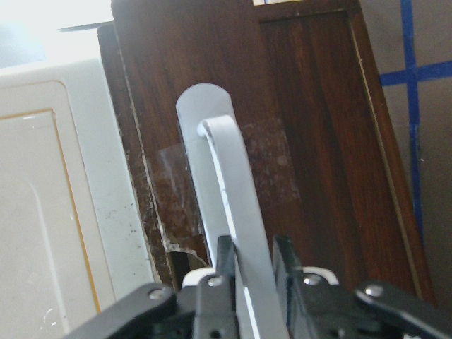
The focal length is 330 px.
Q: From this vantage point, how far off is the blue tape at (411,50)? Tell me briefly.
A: About 23.1 centimeters from the camera.
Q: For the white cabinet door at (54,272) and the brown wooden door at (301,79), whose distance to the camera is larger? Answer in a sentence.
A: That's the brown wooden door.
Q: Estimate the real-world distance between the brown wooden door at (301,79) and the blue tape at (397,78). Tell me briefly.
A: Estimated: 7.2 centimeters.
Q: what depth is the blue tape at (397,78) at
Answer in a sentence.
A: The blue tape at (397,78) sits about 24.9 centimeters away.
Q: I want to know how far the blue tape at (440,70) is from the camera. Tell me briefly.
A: Looks like 21.4 centimeters.
